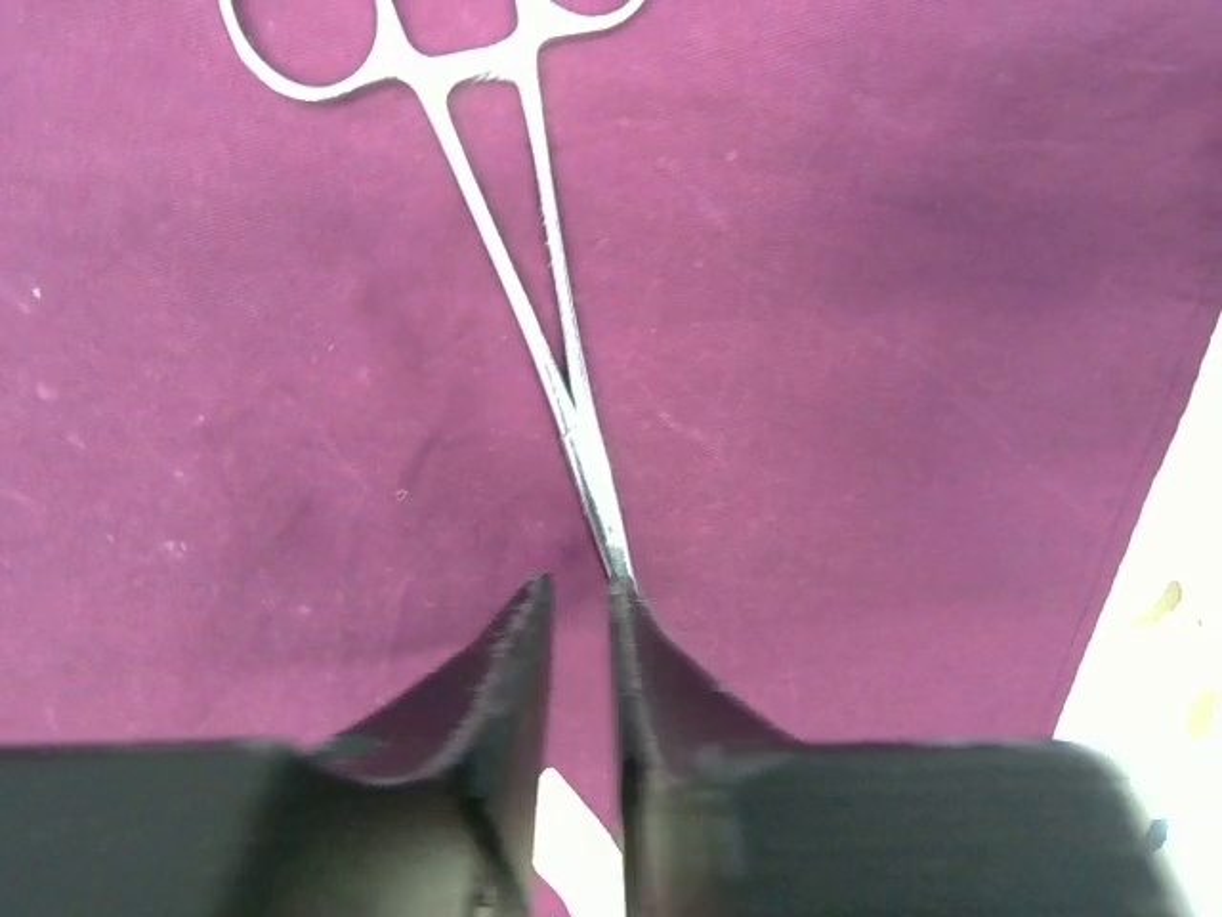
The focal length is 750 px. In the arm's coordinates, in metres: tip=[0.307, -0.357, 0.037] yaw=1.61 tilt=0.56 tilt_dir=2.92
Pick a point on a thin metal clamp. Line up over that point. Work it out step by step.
Thin metal clamp: pixel (596, 470)
Spot straight below the gripper: (571, 547)
Gap right in the picture ≈ 0.006 m
Gap up in the picture ≈ 0.018 m
Picture right, in the arm's axes = (cos(yaw), sin(yaw)) = (cos(1.61), sin(1.61)) = (-0.039, 0.999)
Picture up, in the arm's axes = (-sin(yaw), cos(yaw)) = (-0.999, -0.039)
Move = gap right × picture right + gap up × picture up = 0.006 × (-0.039, 0.999) + 0.018 × (-0.999, -0.039) = (-0.018, 0.005) m
Target = tip + move = (0.307, -0.357) + (-0.018, 0.005) = (0.289, -0.352) m
Distance to move = √((-0.018)² + 0.005²) = 0.019 m
Lined up before the move (within 0.02 m)? 0.019 < 0.02, so yes
